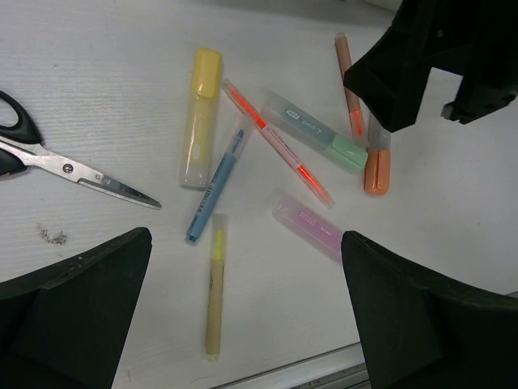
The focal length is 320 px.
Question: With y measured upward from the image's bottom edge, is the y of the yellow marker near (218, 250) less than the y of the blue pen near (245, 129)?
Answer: yes

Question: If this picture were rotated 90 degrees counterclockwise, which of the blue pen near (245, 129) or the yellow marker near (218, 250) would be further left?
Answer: the blue pen

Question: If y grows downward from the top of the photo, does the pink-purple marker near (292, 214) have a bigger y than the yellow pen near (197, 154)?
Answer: yes

